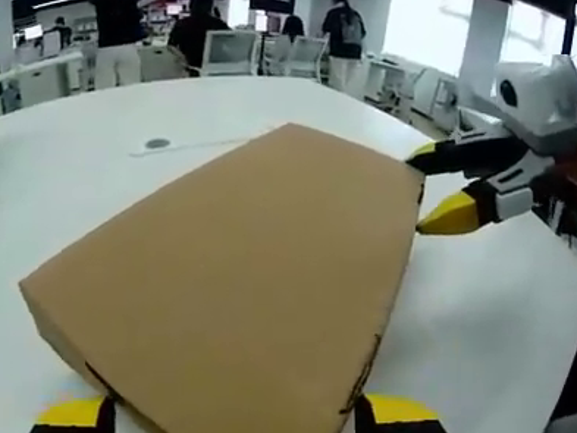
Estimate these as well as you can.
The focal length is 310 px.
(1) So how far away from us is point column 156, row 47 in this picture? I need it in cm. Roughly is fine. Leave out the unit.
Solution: 245
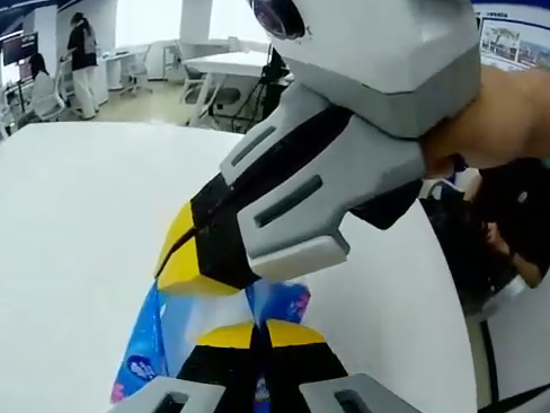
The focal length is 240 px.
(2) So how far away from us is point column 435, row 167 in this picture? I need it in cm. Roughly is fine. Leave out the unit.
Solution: 8
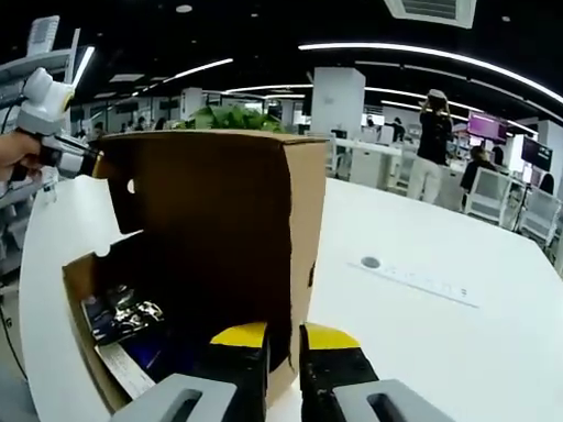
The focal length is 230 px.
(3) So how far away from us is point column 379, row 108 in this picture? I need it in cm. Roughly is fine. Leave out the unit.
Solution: 557
